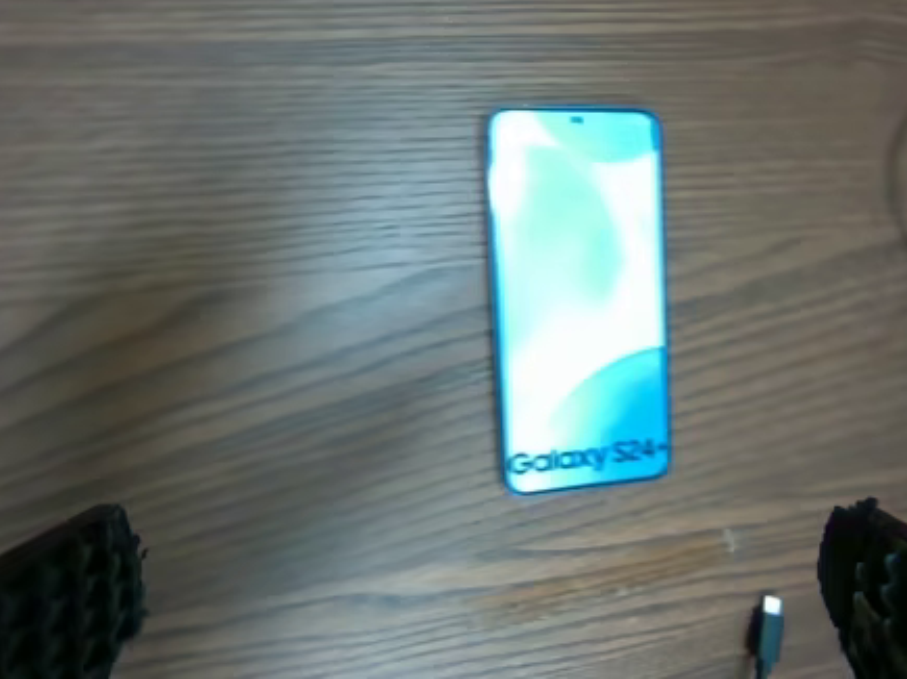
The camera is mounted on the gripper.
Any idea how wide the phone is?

74 mm

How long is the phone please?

156 mm

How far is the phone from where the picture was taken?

278 mm

